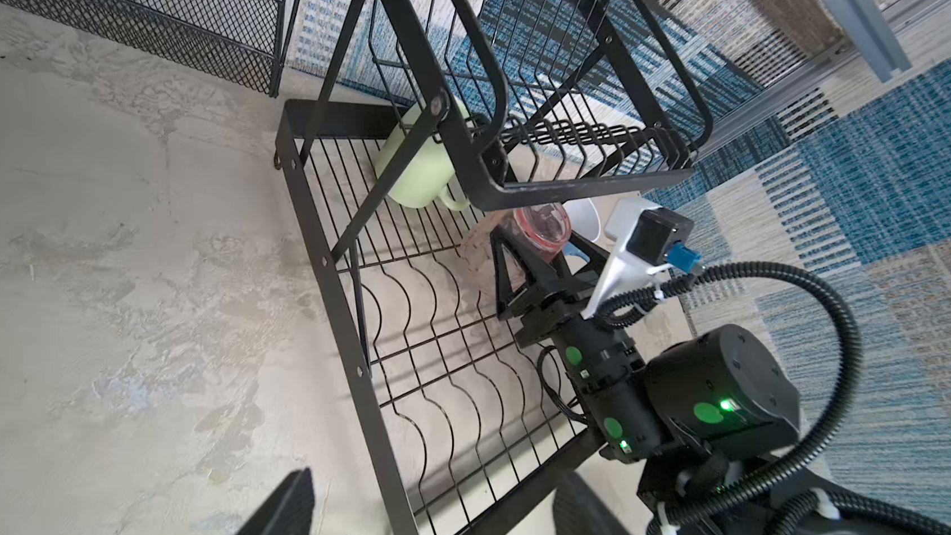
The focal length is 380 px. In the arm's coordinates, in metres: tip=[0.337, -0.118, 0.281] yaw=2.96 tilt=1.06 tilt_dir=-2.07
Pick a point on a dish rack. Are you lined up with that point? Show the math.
Dish rack: pixel (333, 276)
Spot straight below the gripper: (271, 499)
Error right in the image ≈ 0.010 m
Error up in the image ≈ 0.158 m
Image right, in the arm's axes = (cos(yaw), sin(yaw)) = (cos(2.96), sin(2.96)) = (-0.984, 0.181)
Image up, in the arm's axes = (-sin(yaw), cos(yaw)) = (-0.181, -0.984)
Move = error right × image right + error up × image up = 0.010 × (-0.984, 0.181) + 0.158 × (-0.181, -0.984) = (-0.038, -0.154) m
Goal = tip + move = (0.337, -0.118) + (-0.038, -0.154) = (0.299, -0.272) m
Length of the move = √((-0.038)² + (-0.154)²) = 0.159 m
Lined up (within 0.02 m)? 0.159 ≥ 0.02, so no
